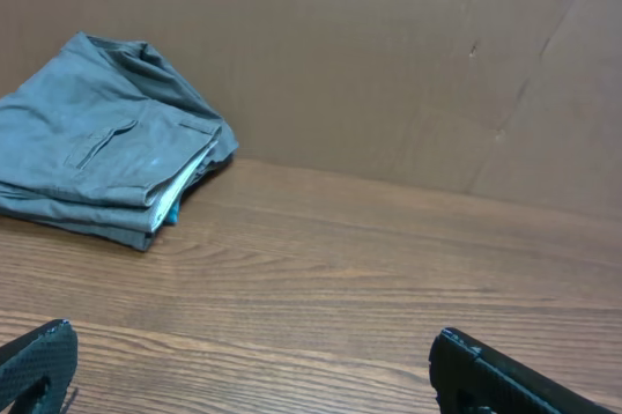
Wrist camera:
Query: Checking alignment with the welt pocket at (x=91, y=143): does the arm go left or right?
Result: Hmm, left.
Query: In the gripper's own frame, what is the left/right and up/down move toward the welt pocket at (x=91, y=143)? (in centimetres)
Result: It's 18.7 cm to the left and 4.8 cm down in the gripper's frame.
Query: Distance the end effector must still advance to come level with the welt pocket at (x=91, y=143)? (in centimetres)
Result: The welt pocket at (x=91, y=143) is 34.0 cm ahead.
